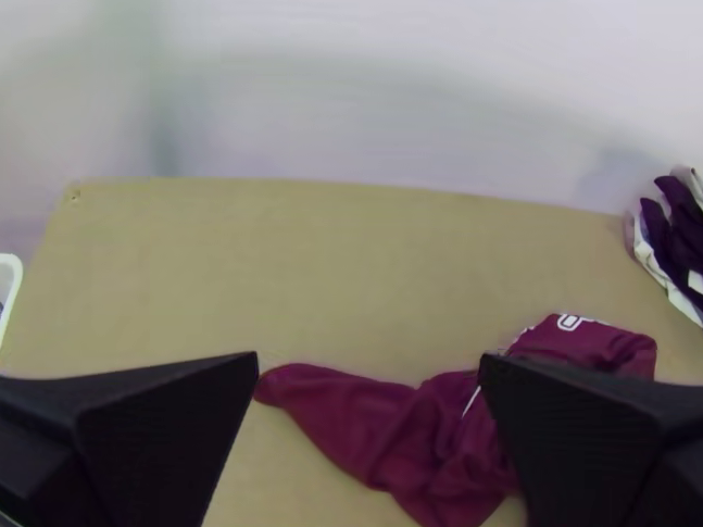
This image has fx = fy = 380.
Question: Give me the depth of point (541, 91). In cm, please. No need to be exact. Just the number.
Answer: 51

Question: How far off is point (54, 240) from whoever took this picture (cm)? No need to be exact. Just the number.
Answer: 37

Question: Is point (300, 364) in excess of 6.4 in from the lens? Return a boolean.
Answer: true

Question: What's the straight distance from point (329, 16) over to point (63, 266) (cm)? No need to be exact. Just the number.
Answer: 45

